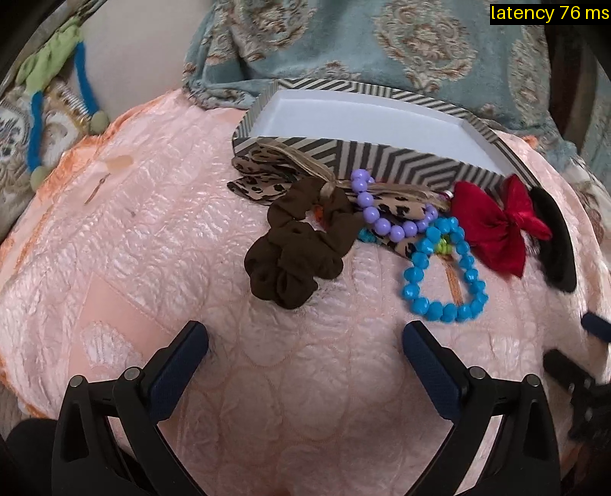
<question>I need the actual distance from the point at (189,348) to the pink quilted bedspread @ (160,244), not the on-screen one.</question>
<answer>80 millimetres</answer>
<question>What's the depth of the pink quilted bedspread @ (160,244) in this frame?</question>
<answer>132 millimetres</answer>
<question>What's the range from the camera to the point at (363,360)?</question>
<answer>96 millimetres</answer>
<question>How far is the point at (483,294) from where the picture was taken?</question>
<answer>109 millimetres</answer>
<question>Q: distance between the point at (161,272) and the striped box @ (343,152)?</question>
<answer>146 millimetres</answer>
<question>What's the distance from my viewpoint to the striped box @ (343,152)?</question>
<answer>157 millimetres</answer>
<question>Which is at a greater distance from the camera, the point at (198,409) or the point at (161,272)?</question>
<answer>The point at (161,272)</answer>
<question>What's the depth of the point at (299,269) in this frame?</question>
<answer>103 millimetres</answer>
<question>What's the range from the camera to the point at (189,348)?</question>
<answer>85 millimetres</answer>
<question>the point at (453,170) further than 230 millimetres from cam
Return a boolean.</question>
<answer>False</answer>
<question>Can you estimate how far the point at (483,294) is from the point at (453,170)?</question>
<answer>104 millimetres</answer>
